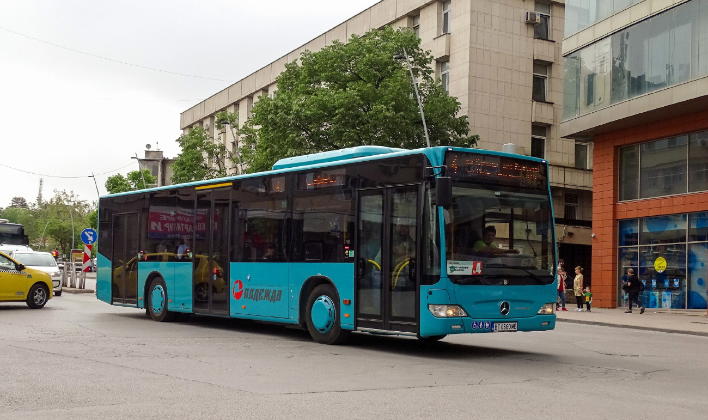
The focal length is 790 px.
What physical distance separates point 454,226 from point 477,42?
102 feet

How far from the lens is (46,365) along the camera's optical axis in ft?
31.4

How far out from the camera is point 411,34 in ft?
119

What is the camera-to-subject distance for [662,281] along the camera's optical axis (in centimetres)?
2861

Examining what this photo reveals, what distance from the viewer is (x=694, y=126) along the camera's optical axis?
27.3m

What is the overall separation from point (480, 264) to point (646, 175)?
20.7 metres

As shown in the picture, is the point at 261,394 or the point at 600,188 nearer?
the point at 261,394

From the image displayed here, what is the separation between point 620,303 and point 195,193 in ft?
66.4

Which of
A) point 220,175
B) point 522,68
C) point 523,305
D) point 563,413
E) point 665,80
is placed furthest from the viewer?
point 220,175

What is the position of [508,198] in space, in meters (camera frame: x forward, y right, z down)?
(11.84, 2.31, -0.17)

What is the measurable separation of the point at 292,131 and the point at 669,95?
15.2 metres

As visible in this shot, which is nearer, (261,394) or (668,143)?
(261,394)

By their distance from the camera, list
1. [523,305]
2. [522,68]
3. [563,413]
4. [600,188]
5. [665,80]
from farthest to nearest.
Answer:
[522,68] > [600,188] > [665,80] > [523,305] > [563,413]

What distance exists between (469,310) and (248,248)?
5286mm

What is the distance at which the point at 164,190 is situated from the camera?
1789 cm

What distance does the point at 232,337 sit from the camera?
14125 mm

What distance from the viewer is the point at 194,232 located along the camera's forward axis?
16.5 m

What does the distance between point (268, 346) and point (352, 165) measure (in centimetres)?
320

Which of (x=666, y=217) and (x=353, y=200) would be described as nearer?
(x=353, y=200)

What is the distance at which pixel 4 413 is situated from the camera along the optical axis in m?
6.57

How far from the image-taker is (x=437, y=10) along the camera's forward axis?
139 feet

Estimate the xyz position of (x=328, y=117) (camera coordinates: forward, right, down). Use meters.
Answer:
(33.38, -1.07, -3.89)

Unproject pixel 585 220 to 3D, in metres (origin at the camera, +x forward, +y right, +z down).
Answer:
(43.97, 12.89, 0.61)
